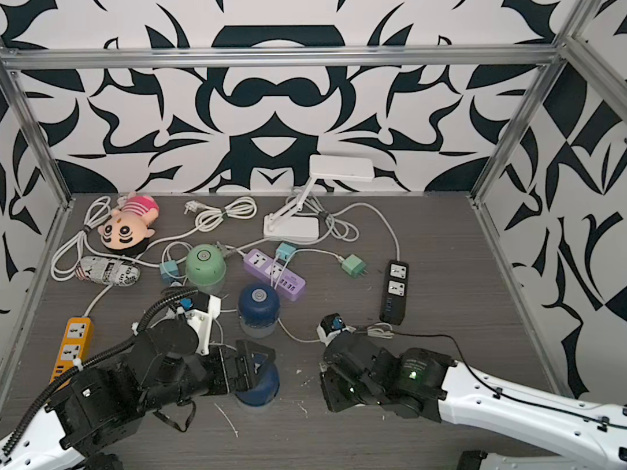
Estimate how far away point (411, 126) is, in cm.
111.0
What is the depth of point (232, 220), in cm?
116.0
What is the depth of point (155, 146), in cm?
113.7
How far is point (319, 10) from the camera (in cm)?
88.0
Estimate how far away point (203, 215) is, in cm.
113.6
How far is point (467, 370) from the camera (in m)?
0.535
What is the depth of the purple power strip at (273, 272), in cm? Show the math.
Real span ≈ 18.1 cm
Edge pixels: (243, 251), (303, 294)
Span in the image = √((303 − 243)² + (294 − 251)²) = 74 px
Focal length ≈ 440 px
Distance = focal length × real span / span in the image = 440 × 18.1 / 74 = 107.6 cm
